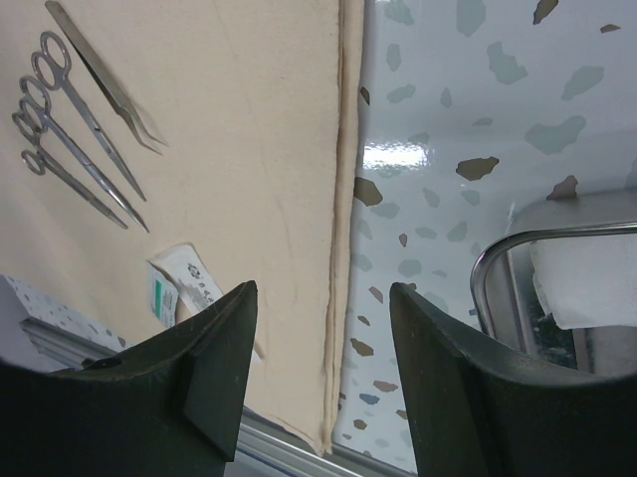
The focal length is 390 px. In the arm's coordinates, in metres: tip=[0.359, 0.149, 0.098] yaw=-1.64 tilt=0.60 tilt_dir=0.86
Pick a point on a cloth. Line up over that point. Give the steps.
Cloth: pixel (240, 81)
Spot straight below the gripper: (401, 206)
Offset right in the picture: about -0.097 m
Offset up in the picture: about 0.059 m
Picture right, in the arm's axes = (cos(yaw), sin(yaw)) = (cos(-1.64), sin(-1.64)) = (-0.069, -0.998)
Picture up, in the arm's axes = (-sin(yaw), cos(yaw)) = (0.998, -0.069)
Move = offset right * picture right + offset up * picture up = -0.097 * (-0.069, -0.998) + 0.059 * (0.998, -0.069) = (0.066, 0.093) m
Goal = tip + move = (0.359, 0.149) + (0.066, 0.093) = (0.425, 0.242) m
Distance to move = sqrt(0.066^2 + 0.093^2) = 0.114 m
Lined up to begin with (within 0.02 m)? 0.114 >= 0.02, so no
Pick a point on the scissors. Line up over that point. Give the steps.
Scissors: pixel (61, 72)
Spot straight below the gripper: (401, 206)
Offset right in the picture: about -0.269 m
Offset up in the picture: about 0.057 m
Picture right, in the arm's axes = (cos(yaw), sin(yaw)) = (cos(-1.64), sin(-1.64)) = (-0.069, -0.998)
Picture up, in the arm's axes = (-sin(yaw), cos(yaw)) = (0.998, -0.069)
Move = offset right * picture right + offset up * picture up = -0.269 * (-0.069, -0.998) + 0.057 * (0.998, -0.069) = (0.075, 0.265) m
Goal = tip + move = (0.359, 0.149) + (0.075, 0.265) = (0.434, 0.414) m
Distance to move = sqrt(0.075^2 + 0.265^2) = 0.275 m
Lined up to begin with (within 0.02 m)? 0.275 >= 0.02, so no
